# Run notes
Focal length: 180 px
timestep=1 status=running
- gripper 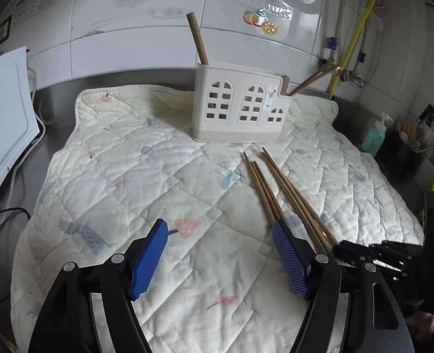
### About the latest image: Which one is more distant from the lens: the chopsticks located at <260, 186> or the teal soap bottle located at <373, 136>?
The farther one is the teal soap bottle.

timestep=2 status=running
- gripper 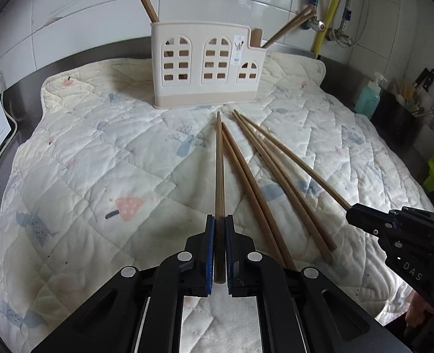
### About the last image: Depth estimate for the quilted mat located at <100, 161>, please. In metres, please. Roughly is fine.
The quilted mat located at <100, 161> sits about 0.19 m away.

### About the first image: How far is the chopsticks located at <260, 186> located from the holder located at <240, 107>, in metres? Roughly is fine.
Straight line: 0.15 m.

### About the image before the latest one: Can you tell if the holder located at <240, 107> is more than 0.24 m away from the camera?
yes

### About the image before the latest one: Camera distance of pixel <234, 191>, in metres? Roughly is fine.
Depth: 0.25 m.

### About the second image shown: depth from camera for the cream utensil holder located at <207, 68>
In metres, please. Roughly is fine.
It's roughly 0.25 m from the lens.

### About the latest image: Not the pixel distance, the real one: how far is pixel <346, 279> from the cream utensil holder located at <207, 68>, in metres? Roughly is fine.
The distance is about 0.32 m.

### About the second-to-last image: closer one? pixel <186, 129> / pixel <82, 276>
Pixel <82, 276> is closer.

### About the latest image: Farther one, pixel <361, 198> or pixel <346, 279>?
Probably pixel <361, 198>.

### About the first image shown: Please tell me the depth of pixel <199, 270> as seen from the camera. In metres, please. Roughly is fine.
The depth is 0.16 m.

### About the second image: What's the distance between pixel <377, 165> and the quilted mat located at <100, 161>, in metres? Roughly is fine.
0.43 m or so.

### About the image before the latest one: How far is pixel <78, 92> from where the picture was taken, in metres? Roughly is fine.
It's about 0.32 m away.

